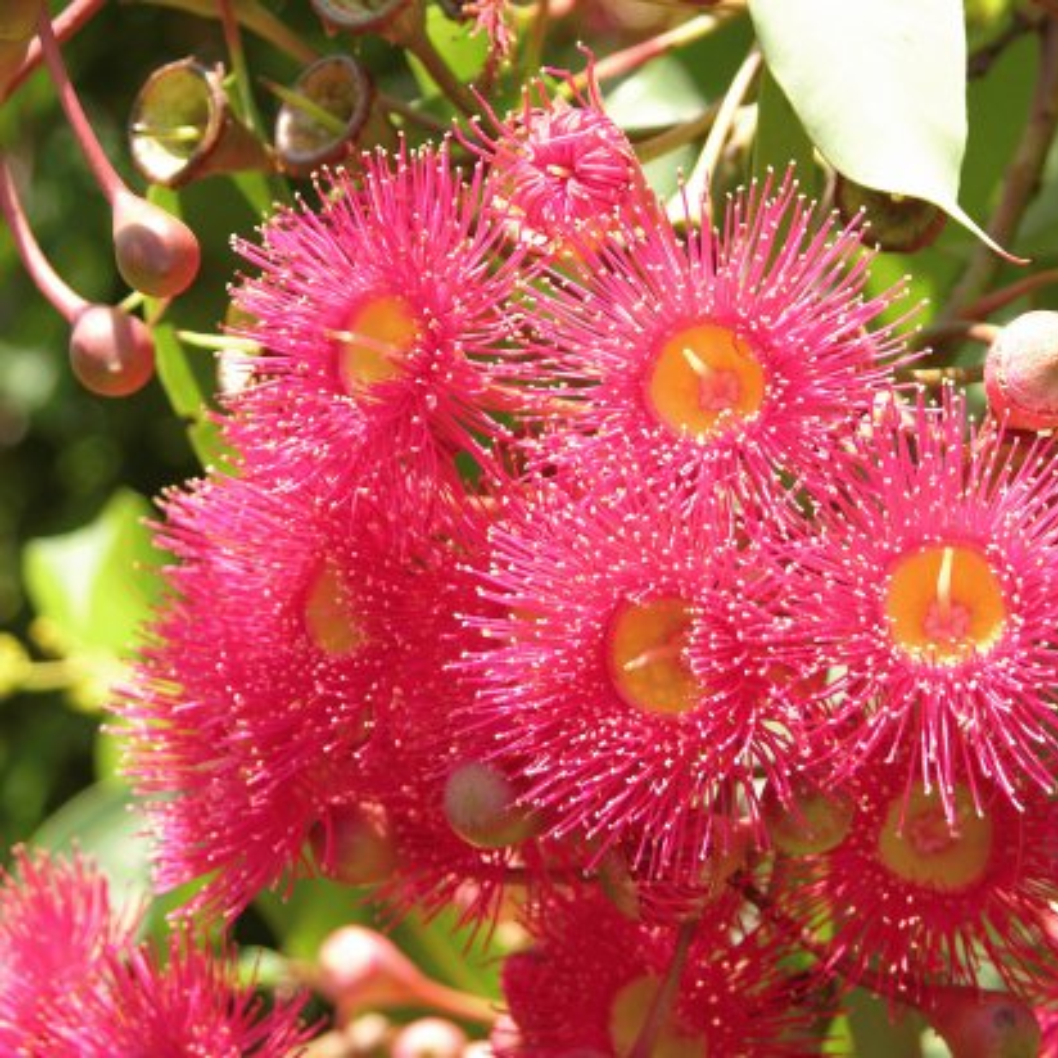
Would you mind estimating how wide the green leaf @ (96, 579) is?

26 millimeters

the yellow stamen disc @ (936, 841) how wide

12 millimeters

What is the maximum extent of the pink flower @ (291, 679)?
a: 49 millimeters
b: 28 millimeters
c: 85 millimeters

a: 49 millimeters

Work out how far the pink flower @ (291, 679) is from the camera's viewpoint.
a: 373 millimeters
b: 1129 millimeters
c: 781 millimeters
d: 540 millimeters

a: 373 millimeters

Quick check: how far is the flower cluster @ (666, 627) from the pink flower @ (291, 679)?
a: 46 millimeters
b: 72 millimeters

a: 46 millimeters

